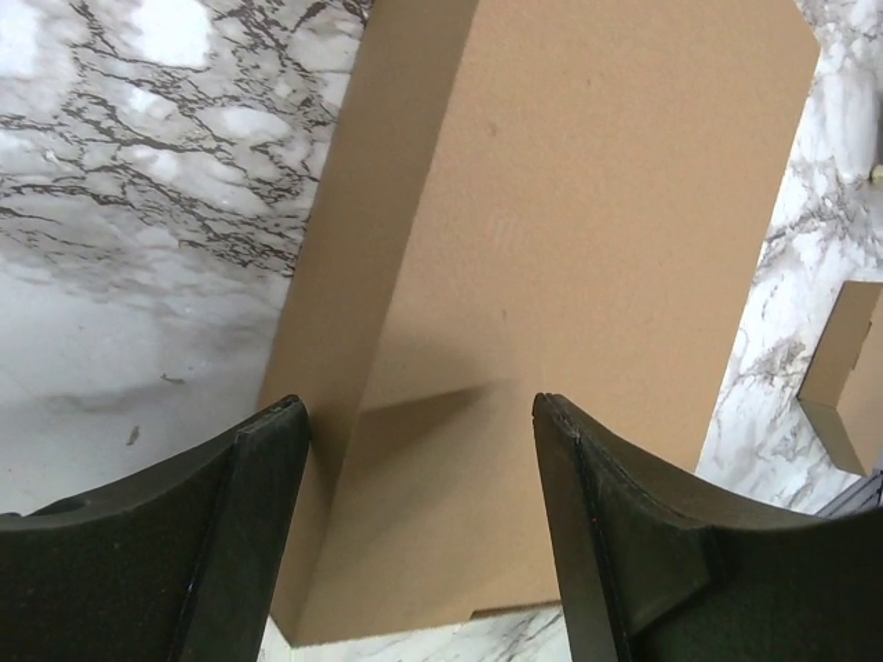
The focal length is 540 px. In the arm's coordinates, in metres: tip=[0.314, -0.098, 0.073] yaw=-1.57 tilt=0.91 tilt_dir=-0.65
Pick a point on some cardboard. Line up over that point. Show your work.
Cardboard: at (553, 175)
Where the gripper would land: (420, 405)
Gap right in the image ≈ 0.042 m
Gap up in the image ≈ 0.063 m
Image right, in the arm's axes = (cos(yaw), sin(yaw)) = (cos(-1.57), sin(-1.57)) = (0.001, -1.000)
Image up, in the arm's axes = (-sin(yaw), cos(yaw)) = (1.000, 0.001)
Move = gap right × image right + gap up × image up = 0.042 × (0.001, -1.000) + 0.063 × (1.000, 0.001) = (0.063, -0.042) m
New position = tip + move = (0.314, -0.098) + (0.063, -0.042) = (0.377, -0.140) m
Length of the move = √(0.063² + (-0.042)²) = 0.076 m
Lined up already (within 0.02 m)? 0.076 ≥ 0.02, so no
